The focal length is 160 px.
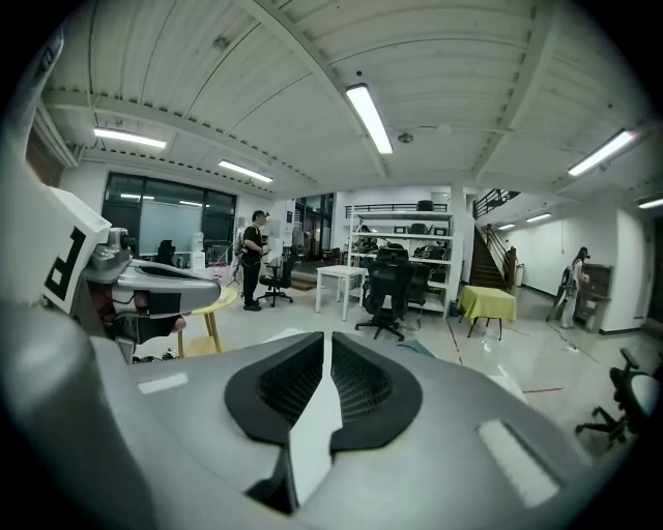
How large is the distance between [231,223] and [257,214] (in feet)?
8.007

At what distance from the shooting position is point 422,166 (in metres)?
2.615

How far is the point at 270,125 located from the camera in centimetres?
182.1

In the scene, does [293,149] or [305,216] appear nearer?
[293,149]

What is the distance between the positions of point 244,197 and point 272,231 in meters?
1.387

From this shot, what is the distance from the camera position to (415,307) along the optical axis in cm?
286.1

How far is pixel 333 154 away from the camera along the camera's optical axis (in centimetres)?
263.9

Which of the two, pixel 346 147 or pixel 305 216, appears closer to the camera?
pixel 346 147

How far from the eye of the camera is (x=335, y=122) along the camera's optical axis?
177.9 centimetres

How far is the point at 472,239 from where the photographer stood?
3.668m

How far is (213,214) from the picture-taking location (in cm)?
374.1

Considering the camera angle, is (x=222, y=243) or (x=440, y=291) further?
(x=222, y=243)

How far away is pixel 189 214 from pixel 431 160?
222.90 inches

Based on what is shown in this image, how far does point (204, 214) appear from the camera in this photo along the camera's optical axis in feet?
11.539

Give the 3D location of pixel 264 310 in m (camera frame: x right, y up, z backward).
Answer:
(-1.116, -0.871, -2.471)

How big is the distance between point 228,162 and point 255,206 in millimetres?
2440

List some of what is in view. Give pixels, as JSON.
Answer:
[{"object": "staircase", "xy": [483, 248]}, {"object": "high ribbed ceiling", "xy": [208, 84]}]

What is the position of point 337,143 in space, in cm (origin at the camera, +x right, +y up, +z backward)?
(11.2, 193.6, -227.2)
